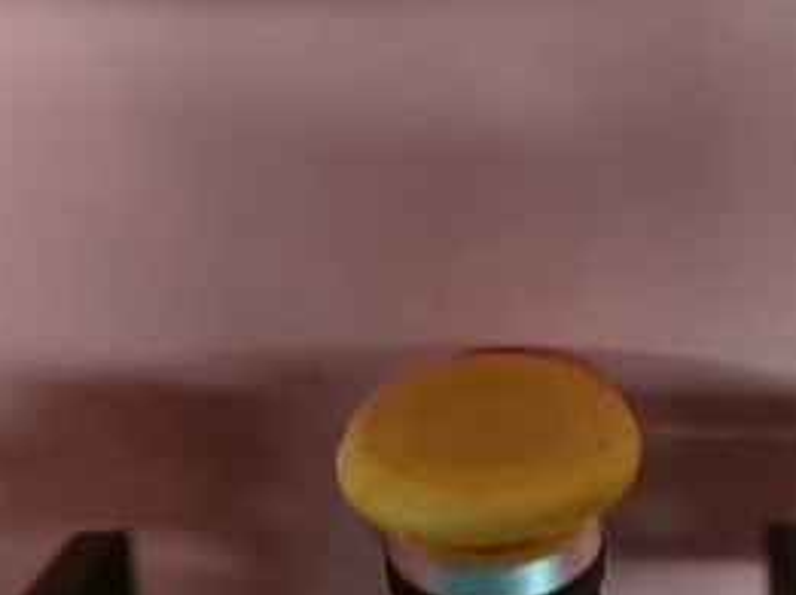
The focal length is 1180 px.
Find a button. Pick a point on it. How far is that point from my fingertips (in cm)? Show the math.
Where the fingertips would meet: at (454, 575), depth ≈ 16.4 cm
Button: at (489, 462), depth ≈ 15.4 cm
Forward = object depth - fingertip depth = 15.4 - 16.4 = -1.0 cm
Right of the fingertips ≈ 0.5 cm
Down from the fingertips ≈ -1.8 cm
Distance = √(forward² + right² + down²) = √((-1.0)² + 0.5² + (-1.8)²) = 2.1 cm
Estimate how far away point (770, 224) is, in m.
0.164
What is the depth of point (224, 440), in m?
0.184
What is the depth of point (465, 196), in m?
0.167
